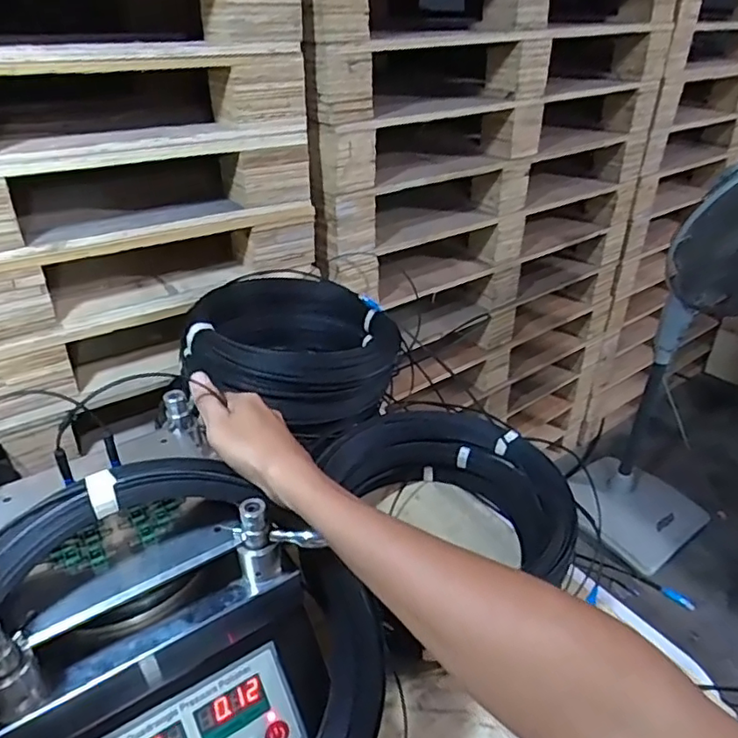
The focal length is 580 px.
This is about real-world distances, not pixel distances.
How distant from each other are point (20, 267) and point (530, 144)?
1009 mm

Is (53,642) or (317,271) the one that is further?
(317,271)

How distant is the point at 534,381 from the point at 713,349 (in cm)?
113.7

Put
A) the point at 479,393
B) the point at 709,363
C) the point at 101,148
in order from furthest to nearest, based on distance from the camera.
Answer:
the point at 709,363 > the point at 479,393 > the point at 101,148

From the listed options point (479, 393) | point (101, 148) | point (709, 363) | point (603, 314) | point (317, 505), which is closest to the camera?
point (317, 505)

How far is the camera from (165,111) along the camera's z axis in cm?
118.2

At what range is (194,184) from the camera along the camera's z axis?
1.134 meters

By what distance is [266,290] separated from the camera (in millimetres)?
995

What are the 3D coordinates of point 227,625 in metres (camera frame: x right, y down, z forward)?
(-0.125, 0.226, 0.516)

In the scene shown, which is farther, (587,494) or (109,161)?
(587,494)

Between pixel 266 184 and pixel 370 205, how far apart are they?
8.94 inches

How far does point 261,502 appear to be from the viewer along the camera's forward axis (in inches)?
16.98

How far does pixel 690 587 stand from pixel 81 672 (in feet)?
5.718

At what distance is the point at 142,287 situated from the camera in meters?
0.978

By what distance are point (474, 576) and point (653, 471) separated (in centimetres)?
180.8

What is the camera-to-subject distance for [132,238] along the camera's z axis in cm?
88.7

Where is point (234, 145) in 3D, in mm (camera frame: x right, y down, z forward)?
(-213, -354, 924)

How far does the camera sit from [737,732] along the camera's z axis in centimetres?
25.8

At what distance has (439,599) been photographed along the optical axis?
331 millimetres

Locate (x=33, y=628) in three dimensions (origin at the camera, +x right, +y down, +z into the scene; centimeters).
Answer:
(-21.8, 16.9, 38.0)

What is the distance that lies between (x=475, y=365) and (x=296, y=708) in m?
1.156

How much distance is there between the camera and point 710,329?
2.373m

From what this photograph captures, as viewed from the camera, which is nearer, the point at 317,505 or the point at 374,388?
the point at 317,505
